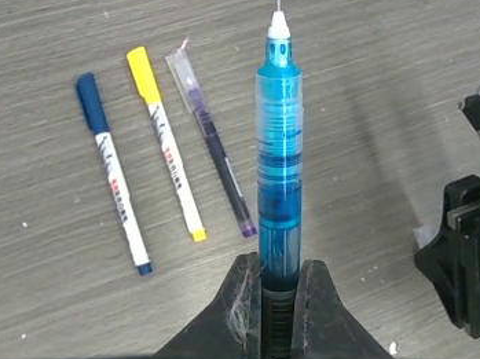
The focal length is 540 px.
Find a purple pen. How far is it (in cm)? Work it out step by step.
Pixel: (178, 62)
Opposite edges: (175, 51), (247, 237)
Size in the image = sqrt((247 - 175)**2 + (237 - 51)**2) = 199 px
Real size ~ 14.1 cm
Depth = focal length * real size / size in the image = 540 * 14.1 / 199 = 38.3 cm
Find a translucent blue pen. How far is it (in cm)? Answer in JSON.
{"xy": [278, 77], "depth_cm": 10.3}
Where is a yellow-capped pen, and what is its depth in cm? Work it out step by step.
Pixel: (138, 59)
Opposite edges: (134, 50), (198, 241)
Size in the image = sqrt((198 - 134)**2 + (241 - 50)**2) = 201 px
Real size ~ 13.9 cm
Depth = focal length * real size / size in the image = 540 * 13.9 / 201 = 37.3 cm
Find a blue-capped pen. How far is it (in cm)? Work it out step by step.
Pixel: (85, 84)
Opposite edges: (82, 74), (142, 274)
Size in the image = sqrt((142 - 82)**2 + (274 - 74)**2) = 209 px
Real size ~ 14.1 cm
Depth = focal length * real size / size in the image = 540 * 14.1 / 209 = 36.4 cm
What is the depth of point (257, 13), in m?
0.401
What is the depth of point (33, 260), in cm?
35.5
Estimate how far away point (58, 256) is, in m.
0.358
